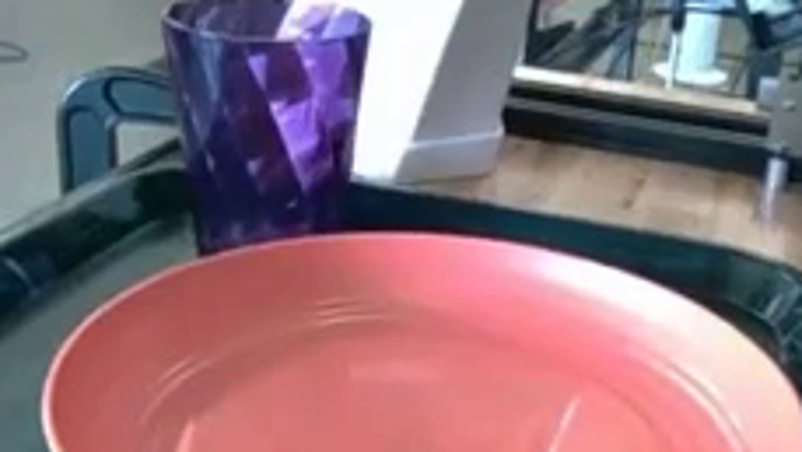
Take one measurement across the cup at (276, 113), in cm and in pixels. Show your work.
Real size ≈ 7.7 cm
Endpoints: (179, 129), (359, 100)
Size in the image = √((359 − 179)² + (129 − 100)²) = 182 px
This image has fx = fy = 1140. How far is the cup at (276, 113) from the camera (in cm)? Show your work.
Depth = focal length × real size ÷ size in the image = 1140 × 7.7 ÷ 182 = 48.2 cm
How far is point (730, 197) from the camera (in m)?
0.69
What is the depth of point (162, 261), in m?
0.52
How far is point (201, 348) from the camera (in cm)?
41.7
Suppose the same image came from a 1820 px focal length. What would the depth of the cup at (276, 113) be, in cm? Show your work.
Depth = focal length × real size ÷ size in the image = 1820 × 7.7 ÷ 182 = 77.0 cm
